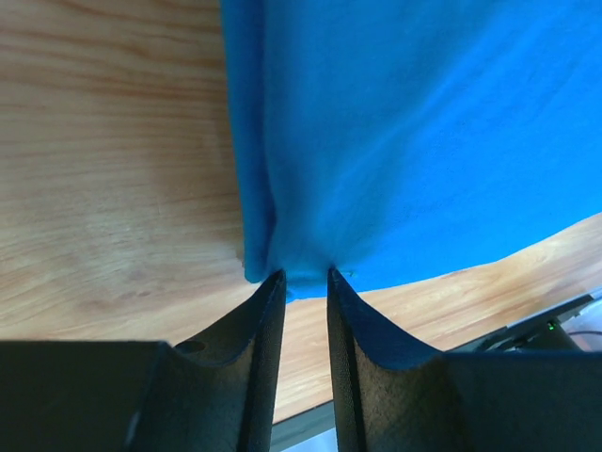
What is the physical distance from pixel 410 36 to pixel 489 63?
32 millimetres

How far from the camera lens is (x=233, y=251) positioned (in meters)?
0.131

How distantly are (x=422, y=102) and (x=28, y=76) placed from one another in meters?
0.092

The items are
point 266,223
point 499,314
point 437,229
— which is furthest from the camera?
point 499,314

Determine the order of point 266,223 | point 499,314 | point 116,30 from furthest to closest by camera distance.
point 499,314 > point 266,223 > point 116,30

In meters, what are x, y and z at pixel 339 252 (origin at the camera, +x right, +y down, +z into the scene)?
(0.013, 0.010, 0.148)

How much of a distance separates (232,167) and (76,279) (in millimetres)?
60

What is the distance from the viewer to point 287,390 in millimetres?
285

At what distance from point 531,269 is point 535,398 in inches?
12.90

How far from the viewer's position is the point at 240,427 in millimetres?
61

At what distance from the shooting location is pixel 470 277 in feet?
0.842

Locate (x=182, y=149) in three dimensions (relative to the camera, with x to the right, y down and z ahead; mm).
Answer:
(-32, -20, 93)

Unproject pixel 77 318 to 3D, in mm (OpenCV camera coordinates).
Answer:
(-79, 31, 124)

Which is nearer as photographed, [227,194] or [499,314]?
[227,194]

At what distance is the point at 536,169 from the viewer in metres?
0.154

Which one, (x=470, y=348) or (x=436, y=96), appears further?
(x=470, y=348)

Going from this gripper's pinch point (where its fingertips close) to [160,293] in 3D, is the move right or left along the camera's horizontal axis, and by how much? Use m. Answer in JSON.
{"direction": "left", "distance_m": 0.052}

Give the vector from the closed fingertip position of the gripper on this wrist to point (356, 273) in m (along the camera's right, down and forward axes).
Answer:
(0.023, 0.000, 0.018)

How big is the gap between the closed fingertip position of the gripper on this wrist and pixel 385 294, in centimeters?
8.3

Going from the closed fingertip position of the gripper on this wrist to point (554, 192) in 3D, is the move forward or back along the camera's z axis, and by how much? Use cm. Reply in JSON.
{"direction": "forward", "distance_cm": 2.5}

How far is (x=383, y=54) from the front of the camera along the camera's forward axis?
87 millimetres

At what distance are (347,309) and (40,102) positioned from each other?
0.085 meters

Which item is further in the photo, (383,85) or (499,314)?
(499,314)

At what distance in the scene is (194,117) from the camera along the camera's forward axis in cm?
8.8

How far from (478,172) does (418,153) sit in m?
0.037

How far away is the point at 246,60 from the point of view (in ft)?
0.262

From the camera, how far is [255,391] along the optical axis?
0.229 feet
